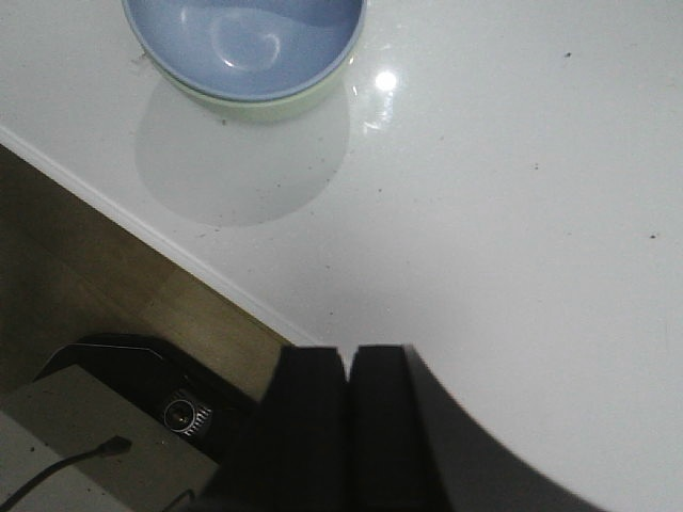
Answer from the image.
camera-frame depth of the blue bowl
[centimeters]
Approximately 36.7 cm

